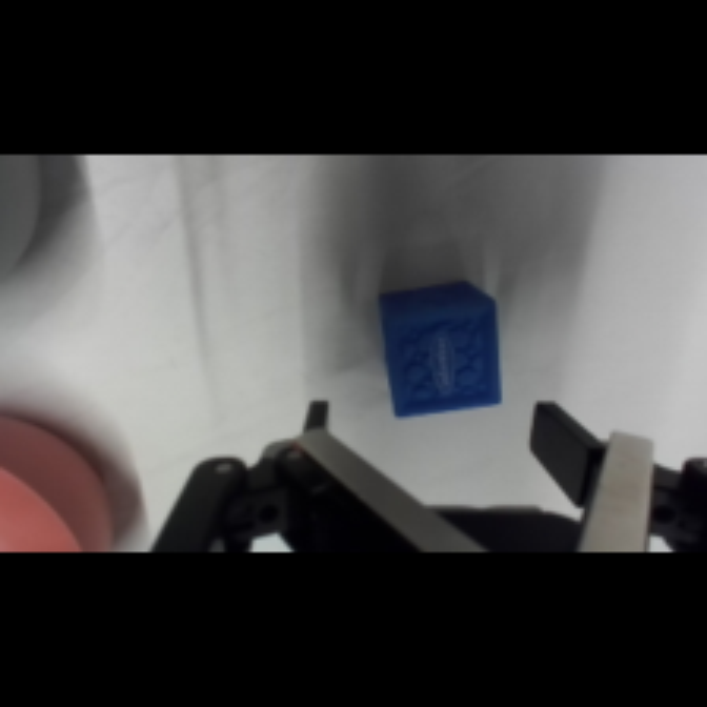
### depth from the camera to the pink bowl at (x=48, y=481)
about 216 millimeters

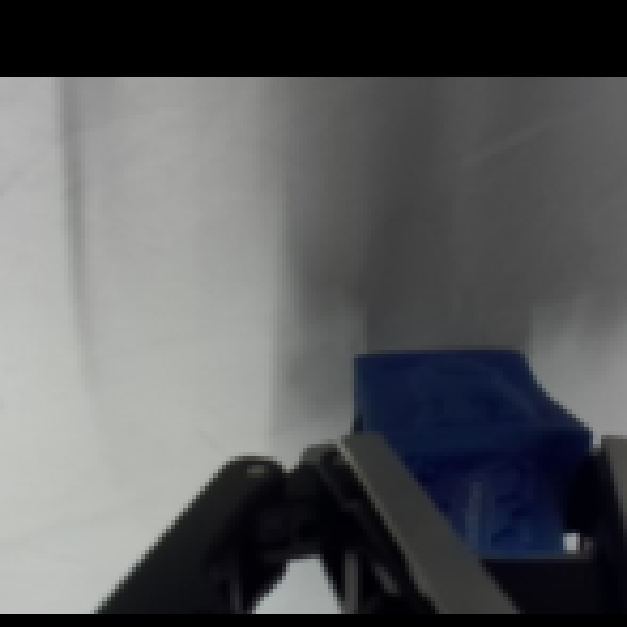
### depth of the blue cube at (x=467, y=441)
about 117 millimeters

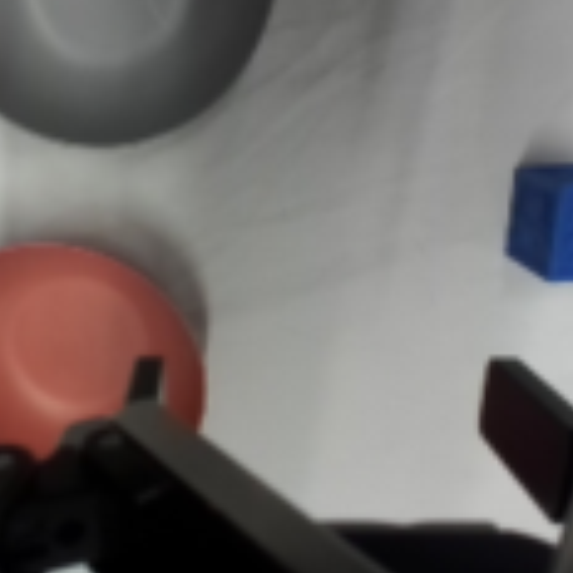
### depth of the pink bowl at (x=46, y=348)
about 381 millimeters

